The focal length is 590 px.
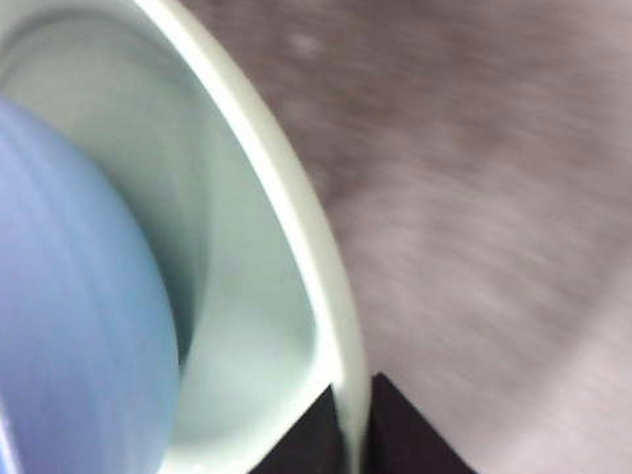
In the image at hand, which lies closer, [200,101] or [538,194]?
[200,101]

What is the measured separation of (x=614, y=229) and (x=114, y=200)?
4.79 inches

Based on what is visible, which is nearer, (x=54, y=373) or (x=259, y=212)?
(x=54, y=373)

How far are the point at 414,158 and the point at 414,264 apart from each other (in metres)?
0.03

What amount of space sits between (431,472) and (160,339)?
5.9 cm

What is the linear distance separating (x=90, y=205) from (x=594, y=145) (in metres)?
0.12

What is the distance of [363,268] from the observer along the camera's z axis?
7.44 inches

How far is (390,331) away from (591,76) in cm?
9.3

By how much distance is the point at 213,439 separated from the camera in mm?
132

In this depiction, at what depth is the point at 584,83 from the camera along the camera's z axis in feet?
0.50

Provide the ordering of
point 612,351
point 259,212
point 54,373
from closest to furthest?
point 54,373
point 259,212
point 612,351

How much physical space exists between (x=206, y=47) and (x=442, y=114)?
9.1 centimetres

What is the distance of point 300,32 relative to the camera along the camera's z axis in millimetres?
192

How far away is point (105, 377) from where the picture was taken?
0.10 m

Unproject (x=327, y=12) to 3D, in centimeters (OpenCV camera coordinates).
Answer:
(0.4, -7.0, 18.6)

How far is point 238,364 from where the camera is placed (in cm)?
12.6

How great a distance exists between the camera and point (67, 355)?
9.3cm

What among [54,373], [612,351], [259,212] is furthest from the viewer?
[612,351]

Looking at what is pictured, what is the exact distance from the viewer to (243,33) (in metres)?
0.20

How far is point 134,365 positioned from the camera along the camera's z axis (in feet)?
0.35

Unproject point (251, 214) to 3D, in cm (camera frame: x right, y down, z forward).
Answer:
(-1.2, -0.4, 11.6)

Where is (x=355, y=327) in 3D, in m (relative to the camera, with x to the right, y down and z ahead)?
(0.007, 0.015, 0.098)

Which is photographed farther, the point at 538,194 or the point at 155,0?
the point at 538,194
